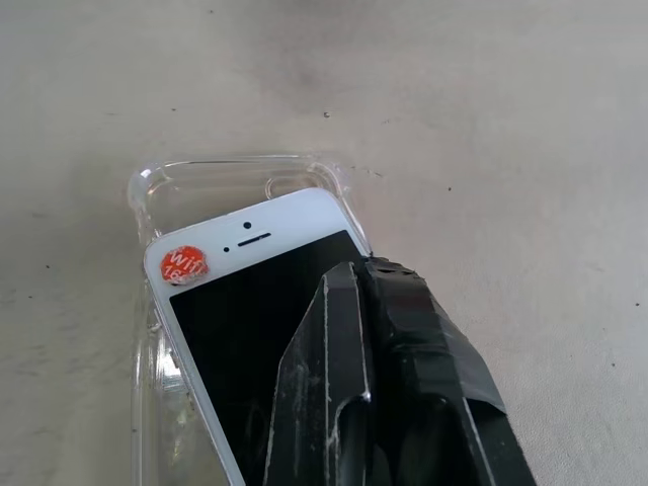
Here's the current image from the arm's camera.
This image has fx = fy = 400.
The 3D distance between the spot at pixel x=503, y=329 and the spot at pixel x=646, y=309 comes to 5 centimetres.
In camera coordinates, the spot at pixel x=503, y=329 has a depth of 11 centimetres.
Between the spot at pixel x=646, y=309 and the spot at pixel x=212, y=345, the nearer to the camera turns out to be the spot at pixel x=212, y=345.
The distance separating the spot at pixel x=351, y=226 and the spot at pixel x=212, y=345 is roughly 5 centimetres.
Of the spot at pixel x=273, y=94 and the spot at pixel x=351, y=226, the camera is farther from the spot at pixel x=273, y=94.
